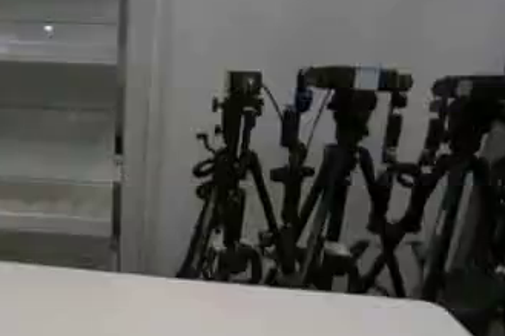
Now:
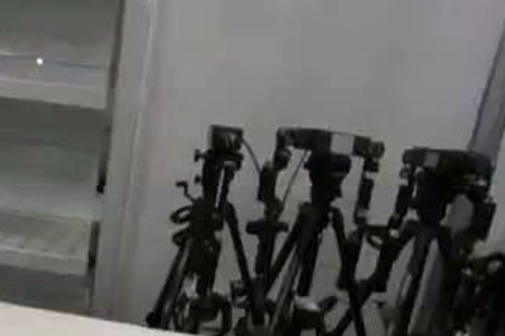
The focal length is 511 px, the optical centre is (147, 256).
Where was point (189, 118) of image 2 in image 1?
[205, 68]
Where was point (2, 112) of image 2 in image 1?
[14, 79]
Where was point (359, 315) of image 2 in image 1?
[393, 256]
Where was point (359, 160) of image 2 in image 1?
[386, 95]
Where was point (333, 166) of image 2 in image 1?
[358, 104]
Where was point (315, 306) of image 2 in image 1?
[346, 251]
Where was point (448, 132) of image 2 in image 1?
[485, 54]
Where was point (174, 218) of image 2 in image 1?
[196, 172]
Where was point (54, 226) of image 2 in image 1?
[76, 190]
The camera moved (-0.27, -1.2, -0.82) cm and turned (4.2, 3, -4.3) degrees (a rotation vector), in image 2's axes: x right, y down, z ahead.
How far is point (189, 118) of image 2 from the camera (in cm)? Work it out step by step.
In image 1: (205, 68)
Lens distortion: small
With the camera's turn undone = (205, 68) rotated by (-4.2, -3, 4.3) degrees = (189, 114)
Parallax in y = 114 - 118 = -4 px, too small to triangulate
Estimated depth ≈ 156.6 cm
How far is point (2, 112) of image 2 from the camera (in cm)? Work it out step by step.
In image 1: (14, 79)
Lens distortion: small
With the camera's turn undone = (14, 79) rotated by (-4.2, -3, 4.3) degrees = (1, 107)
Parallax in y = 107 - 112 = -5 px, too small to triangulate
Estimated depth ≈ 144.2 cm
